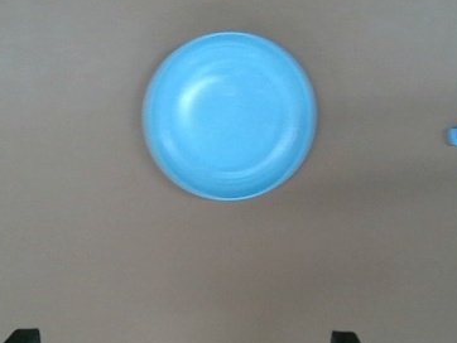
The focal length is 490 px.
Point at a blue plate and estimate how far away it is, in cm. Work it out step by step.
Position in the image: (230, 102)
Edge pixels: (143, 116), (314, 116)
Apparent size = 314 - 143 = 171 px
Actual size ~ 20.3 cm
Depth = focal length * actual size / apparent size = 490 * 20.3 / 171 = 58.2 cm
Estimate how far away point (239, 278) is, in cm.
64.8
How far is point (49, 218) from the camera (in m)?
0.626
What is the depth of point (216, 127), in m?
0.604
